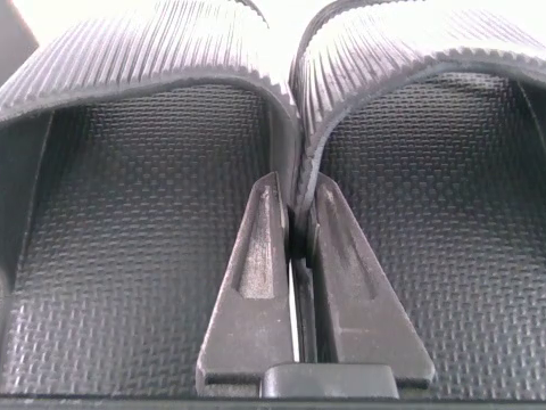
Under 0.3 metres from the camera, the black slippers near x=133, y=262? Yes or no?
yes

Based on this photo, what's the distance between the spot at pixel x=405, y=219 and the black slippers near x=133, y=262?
I get 108 millimetres.

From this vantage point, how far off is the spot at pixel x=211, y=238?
I'd estimate 145 millimetres.

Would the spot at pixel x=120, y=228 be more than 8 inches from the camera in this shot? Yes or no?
no

